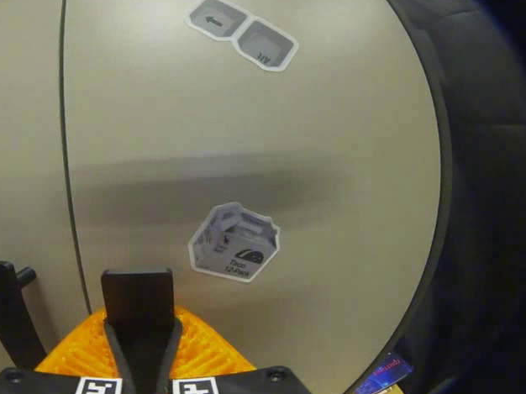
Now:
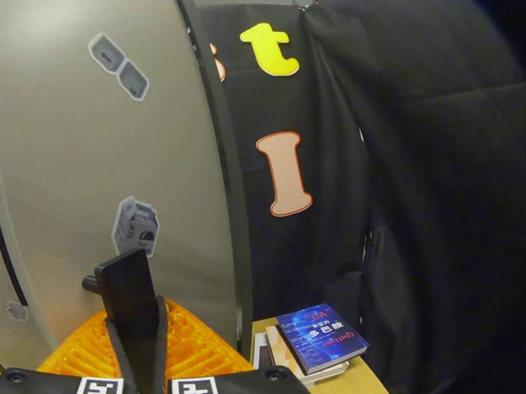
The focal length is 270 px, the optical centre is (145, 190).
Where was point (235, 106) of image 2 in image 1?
hidden
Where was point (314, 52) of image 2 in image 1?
hidden
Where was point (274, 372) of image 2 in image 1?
on the gripper
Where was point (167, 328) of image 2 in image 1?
on the gripper
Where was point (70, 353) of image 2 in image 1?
on the gripper
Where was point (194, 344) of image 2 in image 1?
on the gripper
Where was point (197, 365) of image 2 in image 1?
on the gripper
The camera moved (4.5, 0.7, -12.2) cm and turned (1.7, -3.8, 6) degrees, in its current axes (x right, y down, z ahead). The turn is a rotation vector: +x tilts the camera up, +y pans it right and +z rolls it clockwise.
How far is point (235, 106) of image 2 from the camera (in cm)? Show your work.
Match in image 1: hidden, so can't triangulate
Depth by eye ≈ 76.6 cm
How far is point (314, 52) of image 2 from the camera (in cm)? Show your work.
Match in image 1: hidden, so can't triangulate
Depth by eye ≈ 72.9 cm
